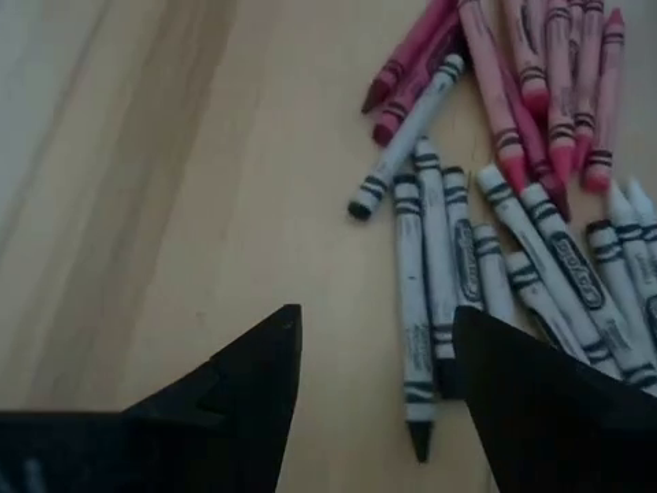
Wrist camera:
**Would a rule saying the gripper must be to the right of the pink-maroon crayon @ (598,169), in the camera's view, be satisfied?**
No.

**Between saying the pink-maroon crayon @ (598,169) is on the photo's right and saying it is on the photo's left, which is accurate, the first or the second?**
The first.

